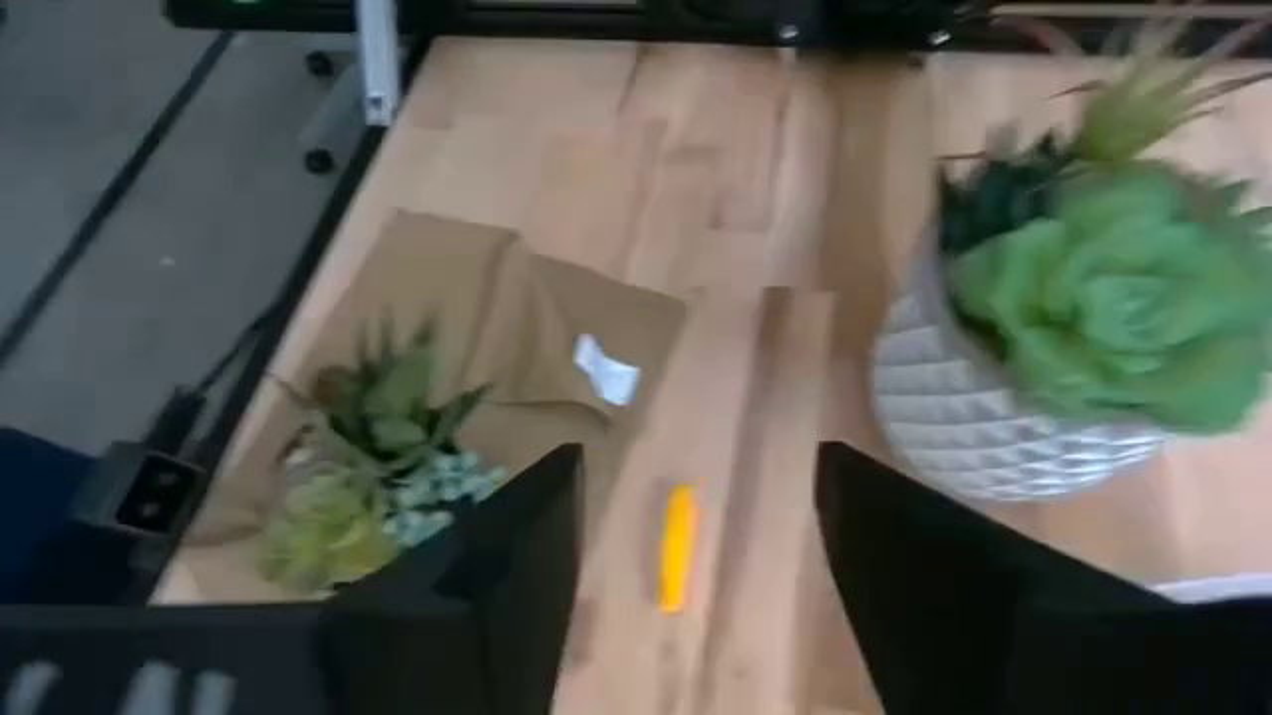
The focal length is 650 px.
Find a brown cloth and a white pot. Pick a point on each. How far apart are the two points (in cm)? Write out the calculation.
Brown cloth: at (513, 304), depth ≈ 41.3 cm
White pot: at (974, 439), depth ≈ 27.3 cm
Difference in the image plane ≈ 23.5 cm
Depth difference = 41.3 - 27.3 = 14.0 cm
Distance = √(difference in the image plane² + depth difference²) = √(23.5² + 14.0²) = 27.4 cm
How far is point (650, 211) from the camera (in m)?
0.446
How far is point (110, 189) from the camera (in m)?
1.783
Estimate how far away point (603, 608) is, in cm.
33.6
